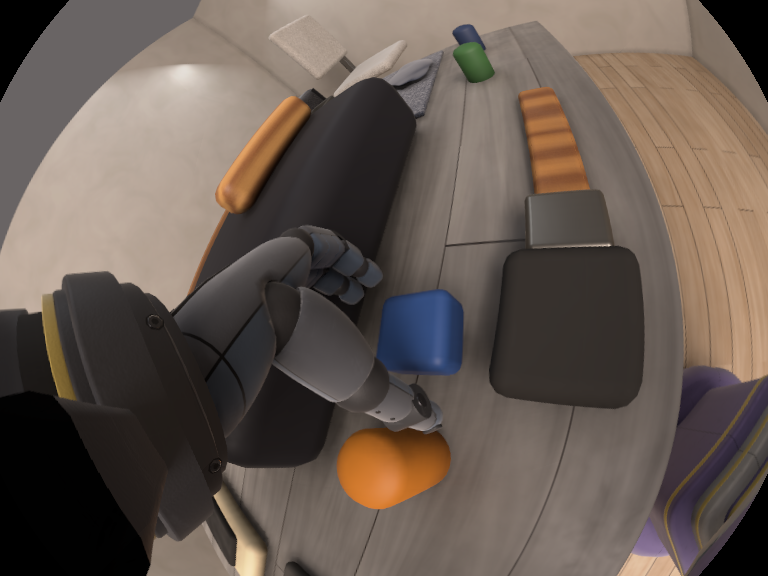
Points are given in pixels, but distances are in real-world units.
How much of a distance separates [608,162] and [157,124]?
2.62 meters

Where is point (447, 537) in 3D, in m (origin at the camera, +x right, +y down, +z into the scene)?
(0.046, 0.180, 0.119)

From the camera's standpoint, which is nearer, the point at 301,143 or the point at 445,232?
the point at 445,232

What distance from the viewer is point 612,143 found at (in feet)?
0.48

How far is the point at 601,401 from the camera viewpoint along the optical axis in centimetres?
8.2

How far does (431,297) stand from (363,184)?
14.3 centimetres

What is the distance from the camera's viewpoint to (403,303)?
158 mm

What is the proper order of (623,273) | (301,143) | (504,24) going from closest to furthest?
(623,273) → (301,143) → (504,24)

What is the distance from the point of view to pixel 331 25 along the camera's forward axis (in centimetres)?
137.8

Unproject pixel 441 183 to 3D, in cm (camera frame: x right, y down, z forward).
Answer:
(6.4, -11.6, 26.5)

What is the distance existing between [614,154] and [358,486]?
324 mm

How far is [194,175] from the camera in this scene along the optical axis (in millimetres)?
1562

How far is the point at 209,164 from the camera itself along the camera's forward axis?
165.0 centimetres

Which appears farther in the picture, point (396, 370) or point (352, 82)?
point (352, 82)

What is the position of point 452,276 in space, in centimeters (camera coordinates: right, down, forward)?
(5.8, -1.0, 21.2)

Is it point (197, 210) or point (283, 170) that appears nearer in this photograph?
point (283, 170)

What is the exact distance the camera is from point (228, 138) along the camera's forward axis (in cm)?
174.2

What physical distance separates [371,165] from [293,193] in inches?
3.47

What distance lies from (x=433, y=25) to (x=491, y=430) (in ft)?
8.19

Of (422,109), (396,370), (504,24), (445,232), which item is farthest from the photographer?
(504,24)

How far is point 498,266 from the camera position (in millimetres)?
189

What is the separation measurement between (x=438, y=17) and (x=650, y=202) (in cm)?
233.1

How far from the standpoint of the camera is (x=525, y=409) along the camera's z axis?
0.14 m
